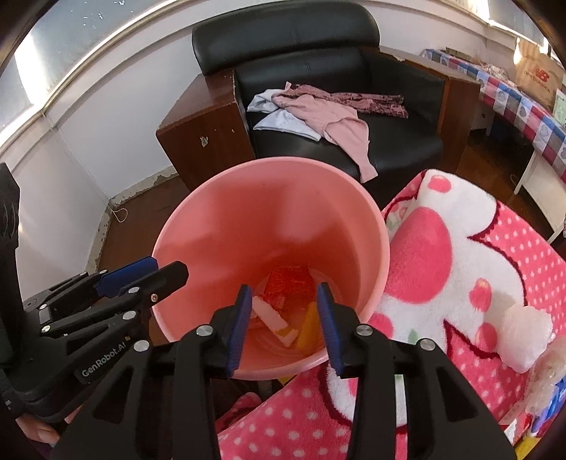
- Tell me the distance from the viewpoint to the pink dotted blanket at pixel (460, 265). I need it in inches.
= 6.0
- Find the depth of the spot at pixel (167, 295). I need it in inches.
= 4.7
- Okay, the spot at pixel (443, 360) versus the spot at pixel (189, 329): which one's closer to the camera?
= spot at pixel (443, 360)
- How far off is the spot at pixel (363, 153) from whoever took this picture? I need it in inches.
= 19.0
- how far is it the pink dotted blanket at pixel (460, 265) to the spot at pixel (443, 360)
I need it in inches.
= 5.8
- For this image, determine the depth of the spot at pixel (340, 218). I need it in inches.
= 9.7
